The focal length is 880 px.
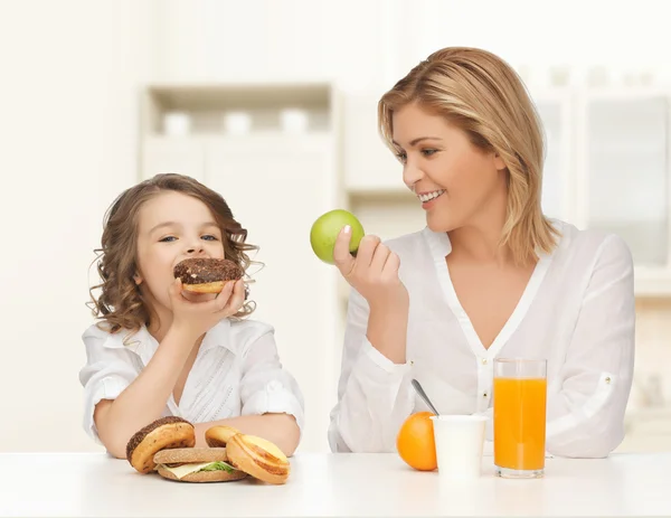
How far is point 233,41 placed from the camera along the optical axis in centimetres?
430

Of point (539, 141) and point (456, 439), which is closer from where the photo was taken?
point (456, 439)

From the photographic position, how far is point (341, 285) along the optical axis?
12.6ft

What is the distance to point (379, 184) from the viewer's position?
3918 mm

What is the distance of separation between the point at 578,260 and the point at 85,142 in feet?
7.07

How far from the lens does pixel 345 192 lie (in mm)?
4012

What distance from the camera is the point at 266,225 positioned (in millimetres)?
3883

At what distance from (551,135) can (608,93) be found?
0.30 m

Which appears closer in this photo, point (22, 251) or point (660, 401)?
point (22, 251)

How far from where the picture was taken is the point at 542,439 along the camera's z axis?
1.13 meters

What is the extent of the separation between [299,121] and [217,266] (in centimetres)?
251

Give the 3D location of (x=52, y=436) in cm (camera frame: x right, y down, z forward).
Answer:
(-98, 61, 303)

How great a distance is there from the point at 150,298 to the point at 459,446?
812 millimetres

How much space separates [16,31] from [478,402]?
1896mm

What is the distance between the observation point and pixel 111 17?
11.9ft

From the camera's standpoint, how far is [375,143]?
12.8ft

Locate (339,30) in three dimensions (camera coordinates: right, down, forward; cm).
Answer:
(2, -111, 426)

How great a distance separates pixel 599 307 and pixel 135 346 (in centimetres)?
87

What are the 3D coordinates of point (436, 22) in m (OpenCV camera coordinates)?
(0.48, -1.13, 4.20)

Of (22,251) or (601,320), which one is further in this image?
(22,251)

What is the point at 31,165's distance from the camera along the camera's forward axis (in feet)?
9.20

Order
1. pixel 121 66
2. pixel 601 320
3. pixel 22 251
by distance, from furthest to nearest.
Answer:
pixel 121 66 > pixel 22 251 > pixel 601 320

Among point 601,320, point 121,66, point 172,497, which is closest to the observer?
point 172,497
